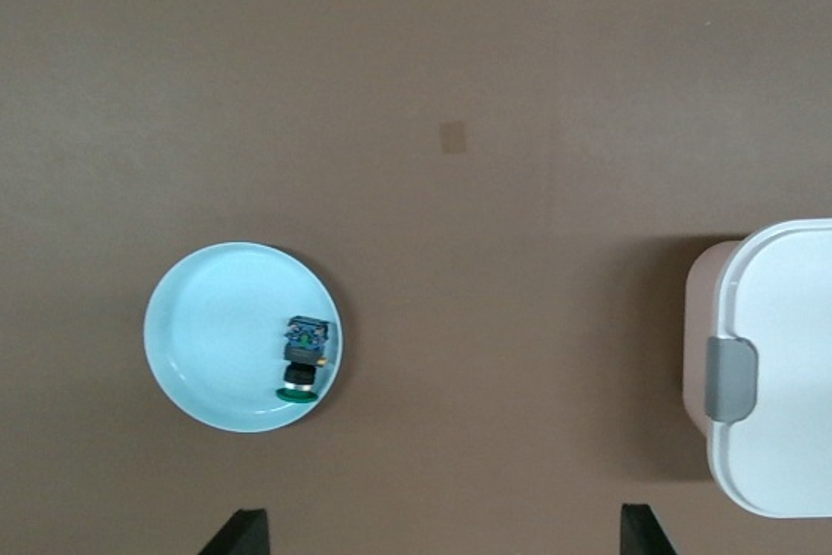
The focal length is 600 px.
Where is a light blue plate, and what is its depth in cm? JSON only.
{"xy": [221, 308], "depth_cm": 57.3}
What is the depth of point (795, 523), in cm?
63.1
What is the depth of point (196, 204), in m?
0.560
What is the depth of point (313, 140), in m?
0.557
